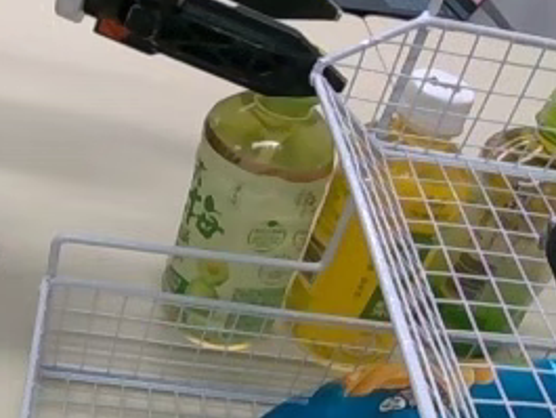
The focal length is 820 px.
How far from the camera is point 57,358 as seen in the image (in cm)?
36.2

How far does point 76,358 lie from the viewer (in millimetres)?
365

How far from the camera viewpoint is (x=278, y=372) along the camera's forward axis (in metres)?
0.392

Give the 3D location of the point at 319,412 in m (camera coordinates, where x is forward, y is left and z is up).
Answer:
(0.315, -0.015, -0.076)

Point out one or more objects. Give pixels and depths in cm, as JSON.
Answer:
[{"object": "pale green bottle", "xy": [250, 209], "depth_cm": 34.5}]

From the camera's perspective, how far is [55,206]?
440 millimetres

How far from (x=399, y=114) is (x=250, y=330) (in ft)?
0.395

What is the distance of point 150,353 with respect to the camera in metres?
0.380

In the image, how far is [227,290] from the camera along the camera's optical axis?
371 millimetres

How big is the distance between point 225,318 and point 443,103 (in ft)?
0.444

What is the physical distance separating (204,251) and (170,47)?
0.083 metres

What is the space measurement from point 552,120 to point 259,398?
0.178 metres

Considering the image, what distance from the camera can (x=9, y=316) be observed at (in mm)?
372

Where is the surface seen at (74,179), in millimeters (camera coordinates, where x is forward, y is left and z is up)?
(463, 117, 17)

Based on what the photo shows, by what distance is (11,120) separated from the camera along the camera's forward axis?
1.609ft
